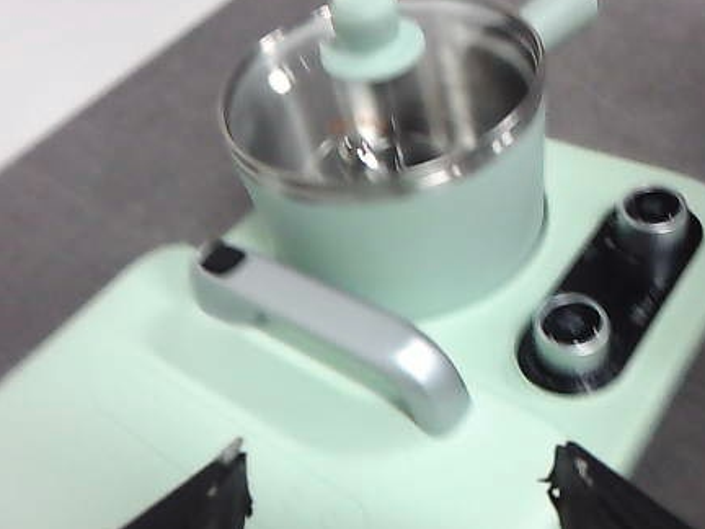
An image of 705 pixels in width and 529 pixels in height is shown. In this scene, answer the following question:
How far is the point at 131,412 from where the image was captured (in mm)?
332

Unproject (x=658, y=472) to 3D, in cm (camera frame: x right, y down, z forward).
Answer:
(14.7, 10.0, 34.5)

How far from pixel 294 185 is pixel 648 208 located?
177mm

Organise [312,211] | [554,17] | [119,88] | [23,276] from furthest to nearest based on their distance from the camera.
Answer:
[119,88], [23,276], [554,17], [312,211]

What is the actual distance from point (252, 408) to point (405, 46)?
0.175 m

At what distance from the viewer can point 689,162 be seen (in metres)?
0.486

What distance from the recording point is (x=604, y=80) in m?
0.568

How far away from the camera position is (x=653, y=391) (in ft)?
1.028

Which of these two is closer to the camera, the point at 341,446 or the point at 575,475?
the point at 575,475

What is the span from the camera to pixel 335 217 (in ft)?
1.055

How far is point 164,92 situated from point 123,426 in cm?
44.1

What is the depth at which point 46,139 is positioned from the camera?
0.685m

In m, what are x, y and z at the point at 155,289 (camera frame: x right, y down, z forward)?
(-0.100, 0.013, 0.385)

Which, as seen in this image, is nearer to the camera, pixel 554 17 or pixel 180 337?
pixel 180 337

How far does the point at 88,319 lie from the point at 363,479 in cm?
17.8

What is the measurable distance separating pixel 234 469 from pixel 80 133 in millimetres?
624

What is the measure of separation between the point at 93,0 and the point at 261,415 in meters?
0.521

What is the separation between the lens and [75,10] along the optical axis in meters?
0.684

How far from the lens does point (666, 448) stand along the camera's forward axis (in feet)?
1.157

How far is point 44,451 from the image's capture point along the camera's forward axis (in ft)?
1.078

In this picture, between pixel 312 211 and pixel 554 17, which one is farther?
pixel 554 17

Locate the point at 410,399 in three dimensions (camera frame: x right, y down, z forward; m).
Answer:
(0.022, 0.051, 0.278)

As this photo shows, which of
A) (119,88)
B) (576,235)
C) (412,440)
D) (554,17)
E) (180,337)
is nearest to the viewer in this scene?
(412,440)
